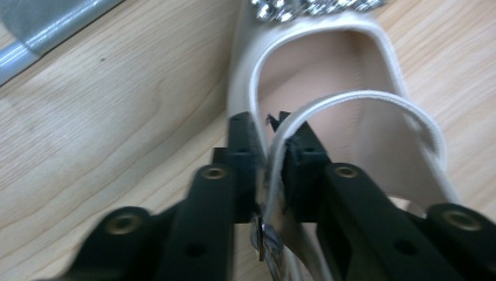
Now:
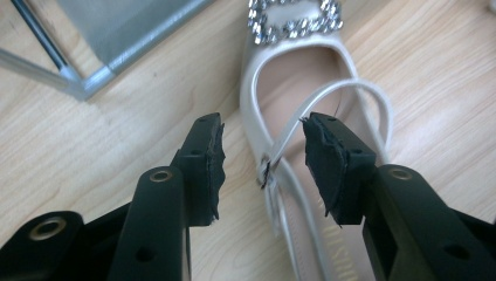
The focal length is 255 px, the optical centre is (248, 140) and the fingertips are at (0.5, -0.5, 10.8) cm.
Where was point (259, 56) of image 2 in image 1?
[262, 40]
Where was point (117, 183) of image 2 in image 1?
[46, 217]
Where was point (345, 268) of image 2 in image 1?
out of view
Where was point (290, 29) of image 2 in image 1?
[312, 2]
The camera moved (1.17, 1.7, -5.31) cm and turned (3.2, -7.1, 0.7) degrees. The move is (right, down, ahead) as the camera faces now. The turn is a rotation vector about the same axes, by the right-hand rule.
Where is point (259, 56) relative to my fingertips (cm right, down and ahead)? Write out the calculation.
Match in image 1: (262, 40)
Lens distortion: small
Corrected for the turn = (262, 40) rotated by (-3.2, 7.1, -0.7) degrees = (292, 54)
Shift in x = 292 − 259 = 33 px
Pixels from centre = 292 − 248 = 44 px
Depth = (focal length × move right − pixels from centre × move ahead) ÷ shift = (255 × 1.17 − 44 × (-5.31)) ÷ 33 = (298.35 − (-233.64)) ÷ 33 = 531.99 ÷ 33 = 16.1 cm
Right of the camera = (x − centre x) × depth ÷ focal length = (259 − 248) × 16.1 ÷ 255 = 0.7 cm
Down from the camera = (y − centre y) × depth ÷ focal length = (56 − 140) × 16.1 ÷ 255 = -5.3 cm
From the fingertips = (right, down, depth) − fingertips = (0.7, -5.3, 16.1) − (0.5, -0.5, 10.8) = (0.2, -4.8, 5.3) cm
Between the fingers? no
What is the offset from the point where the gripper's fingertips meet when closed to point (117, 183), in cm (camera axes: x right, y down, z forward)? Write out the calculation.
Match in image 1: (46, 217)
Lens distortion: small
Corrected for the turn = (46, 217) rotated by (-3.2, 7.1, -0.7) degrees = (91, 228)
Shift in y = 228 − 183 = 45 px
Pixels from centre = 228 − 140 = 88 px
Depth = (focal length × move down − pixels from centre × move ahead) ÷ shift = (255 × 1.7 − 88 × (-5.31)) ÷ 45 = (433.5 − (-467.28)) ÷ 45 = 900.78 ÷ 45 = 20.0 cm
Right of the camera = (x − centre x) × depth ÷ focal length = (117 − 248) × 20.0 ÷ 255 = -10.3 cm
Down from the camera = (y − centre y) × depth ÷ focal length = (183 − 140) × 20.0 ÷ 255 = 3.4 cm
From the fingertips = (right, down, depth) − fingertips = (-10.3, 3.4, 20.0) − (0.5, -0.5, 10.8) = (-10.8, 3.9, 9.2) cm
Between the fingers? no
